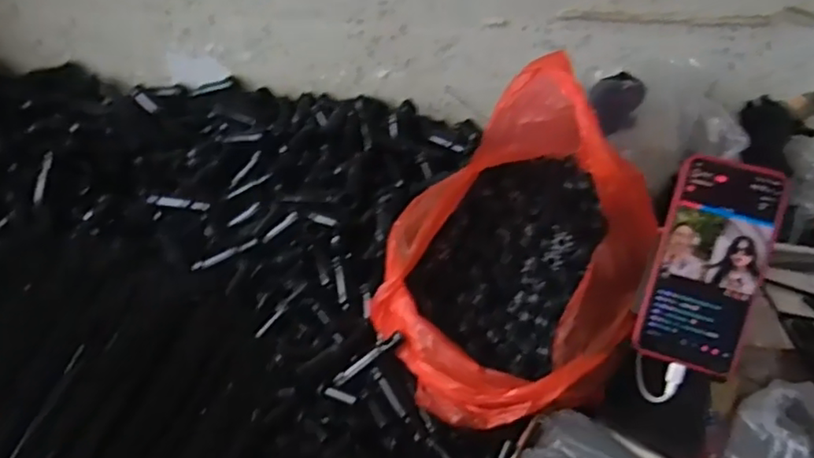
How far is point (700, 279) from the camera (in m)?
0.484
